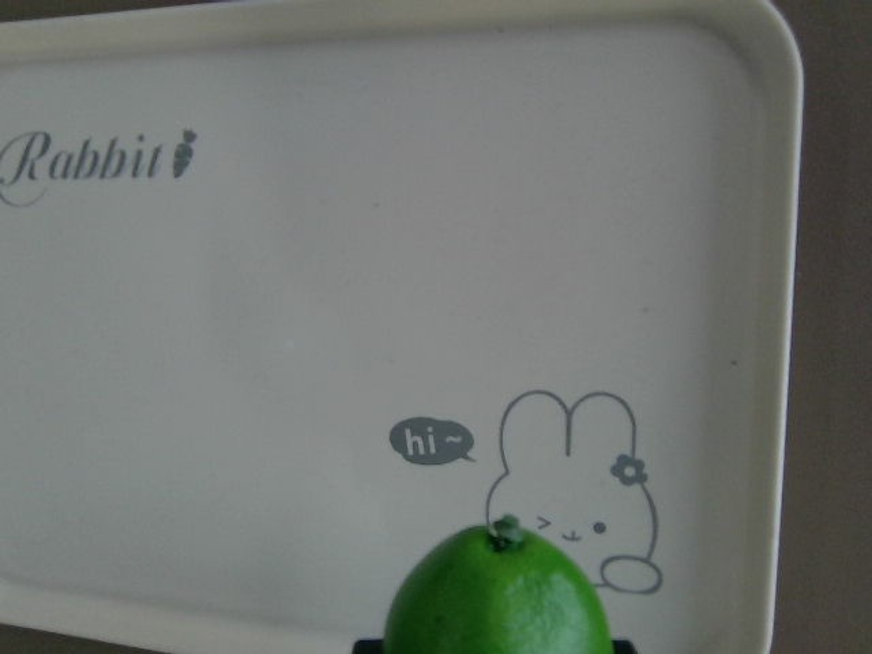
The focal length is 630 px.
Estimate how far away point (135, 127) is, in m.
0.228
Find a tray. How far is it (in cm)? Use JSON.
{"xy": [371, 278], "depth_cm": 21.2}
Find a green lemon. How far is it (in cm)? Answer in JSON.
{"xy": [495, 592], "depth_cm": 11.1}
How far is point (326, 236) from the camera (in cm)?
21.5
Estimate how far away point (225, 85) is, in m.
0.220
